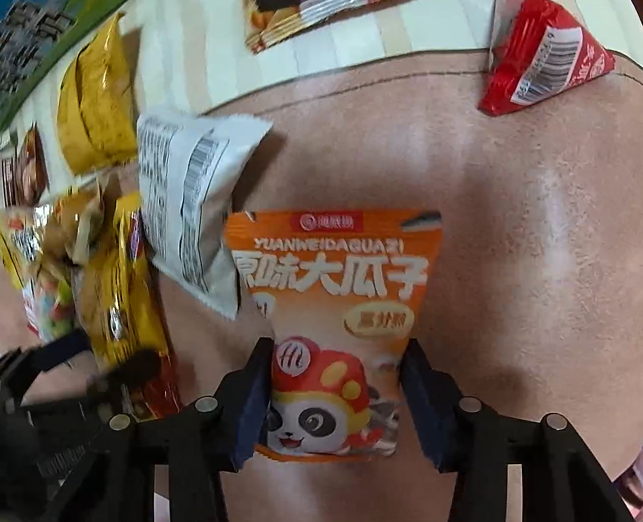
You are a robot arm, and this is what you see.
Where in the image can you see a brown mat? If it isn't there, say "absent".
512,238
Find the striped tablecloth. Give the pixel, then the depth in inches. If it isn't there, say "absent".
221,41, 4in
